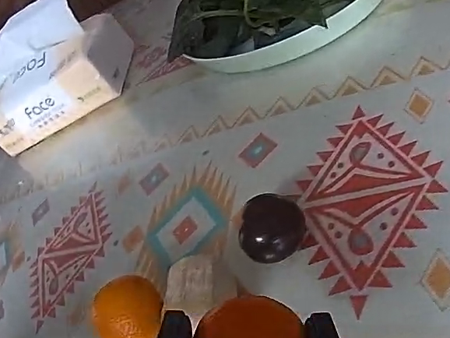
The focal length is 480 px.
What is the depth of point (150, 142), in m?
0.316
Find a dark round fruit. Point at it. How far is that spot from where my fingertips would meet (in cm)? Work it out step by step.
Where the fingertips would meet: pixel (245, 333), depth ~ 12.9 cm
Dark round fruit: pixel (272, 223), depth ~ 18.8 cm
Forward = object depth - fingertip depth = 18.8 - 12.9 = 5.9 cm
Right of the fingertips ~ 1.1 cm
Down from the fingertips ~ -2.8 cm
Total distance = sqrt(forward**2 + right**2 + down**2) = sqrt(5.9**2 + 1.1**2 + (-2.8)**2) = 6.6 cm
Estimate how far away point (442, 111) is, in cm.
20.5
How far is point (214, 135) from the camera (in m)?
0.283
